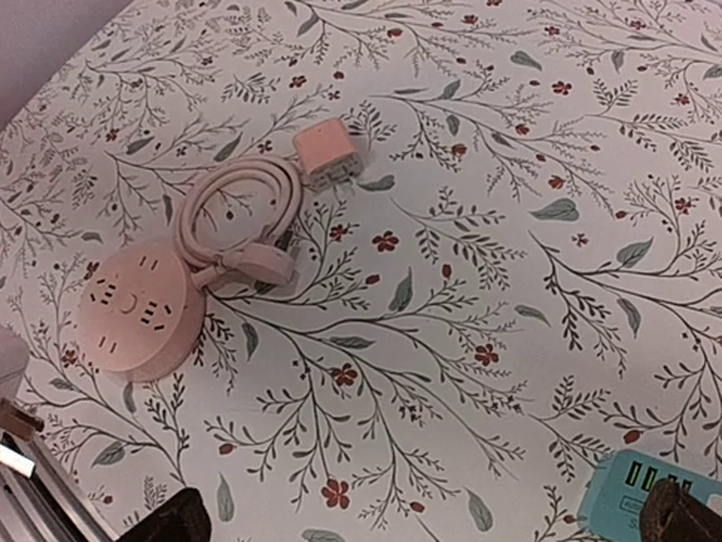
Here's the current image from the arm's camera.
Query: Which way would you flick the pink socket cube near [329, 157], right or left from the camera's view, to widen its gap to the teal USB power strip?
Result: Left.
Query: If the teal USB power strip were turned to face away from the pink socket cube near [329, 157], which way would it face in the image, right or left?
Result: Right.
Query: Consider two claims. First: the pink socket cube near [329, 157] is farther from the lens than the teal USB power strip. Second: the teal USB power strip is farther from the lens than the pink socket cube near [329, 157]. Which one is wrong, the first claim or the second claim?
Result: The second claim.
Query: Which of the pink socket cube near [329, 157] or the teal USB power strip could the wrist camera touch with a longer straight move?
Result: The pink socket cube.
